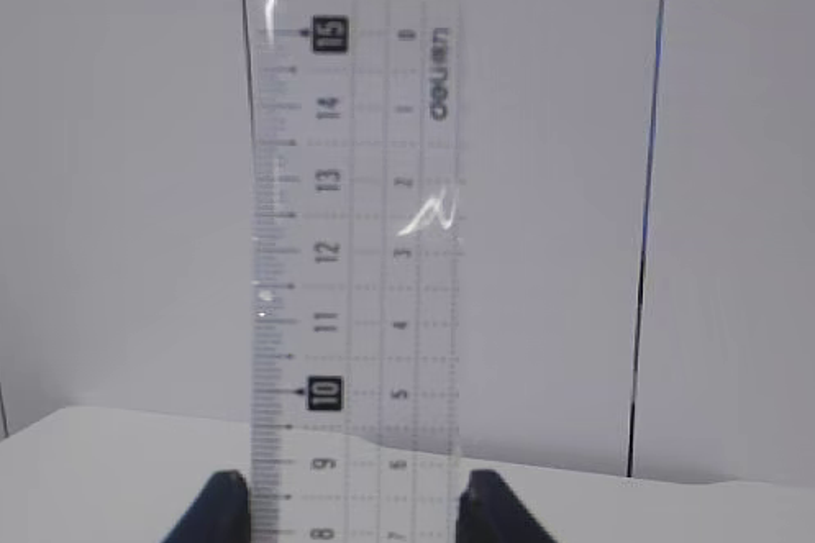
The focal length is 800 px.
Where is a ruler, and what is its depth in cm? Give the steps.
Location: (356, 94)
Opposite edges: (253, 371), (456, 371)
Apparent size = 456 − 253 = 203 px
True size ≈ 2.9 cm
Distance from the camera = focal length × true size / apparent size = 800 × 2.9 / 203 = 11.4 cm
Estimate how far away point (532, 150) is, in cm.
78.6
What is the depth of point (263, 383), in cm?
11.5
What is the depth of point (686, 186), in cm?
75.2
